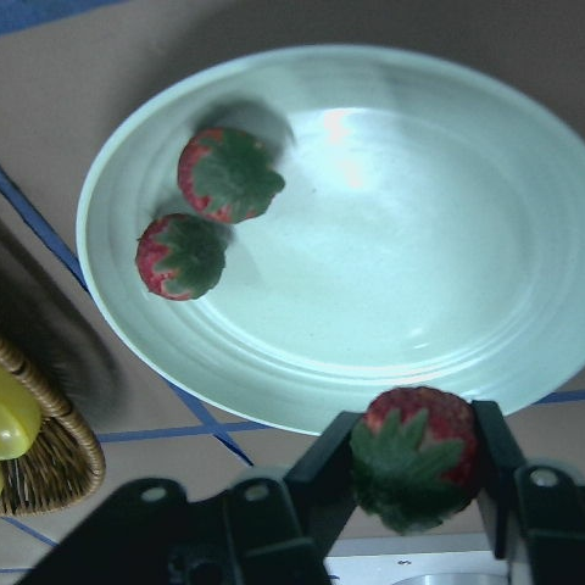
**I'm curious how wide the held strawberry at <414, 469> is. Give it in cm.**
About 2.9 centimetres.

